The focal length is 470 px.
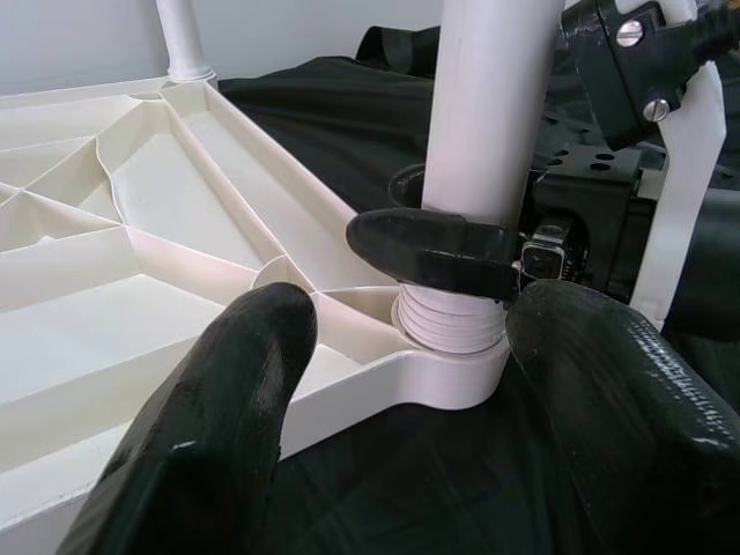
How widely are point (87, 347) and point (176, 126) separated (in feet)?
0.492

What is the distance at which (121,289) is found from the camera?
0.512 feet

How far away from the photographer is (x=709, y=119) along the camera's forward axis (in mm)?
81

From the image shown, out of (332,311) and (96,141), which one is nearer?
(332,311)

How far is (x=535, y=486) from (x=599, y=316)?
0.061m

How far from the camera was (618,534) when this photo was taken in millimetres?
64

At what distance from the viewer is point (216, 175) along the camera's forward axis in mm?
195

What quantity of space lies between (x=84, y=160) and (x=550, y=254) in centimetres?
19.6

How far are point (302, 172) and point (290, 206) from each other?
0.62 inches

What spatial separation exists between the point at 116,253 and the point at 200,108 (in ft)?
0.578

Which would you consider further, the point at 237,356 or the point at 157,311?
the point at 157,311

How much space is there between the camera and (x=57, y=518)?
7.8 cm

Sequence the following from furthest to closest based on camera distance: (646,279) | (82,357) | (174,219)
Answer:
(174,219) > (82,357) > (646,279)

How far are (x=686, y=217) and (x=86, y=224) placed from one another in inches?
6.79

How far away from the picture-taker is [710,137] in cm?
8.1

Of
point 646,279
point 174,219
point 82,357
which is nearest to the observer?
point 646,279

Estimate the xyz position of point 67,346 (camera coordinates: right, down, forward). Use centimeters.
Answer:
(-8.8, 2.0, 13.5)

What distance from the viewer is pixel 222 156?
0.241m

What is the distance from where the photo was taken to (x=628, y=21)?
8.2 centimetres

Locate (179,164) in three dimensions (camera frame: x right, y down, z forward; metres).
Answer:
(-0.095, -0.055, 0.231)

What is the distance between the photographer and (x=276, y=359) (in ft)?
0.242

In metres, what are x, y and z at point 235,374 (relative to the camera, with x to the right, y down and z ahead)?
(-0.018, 0.013, 0.063)
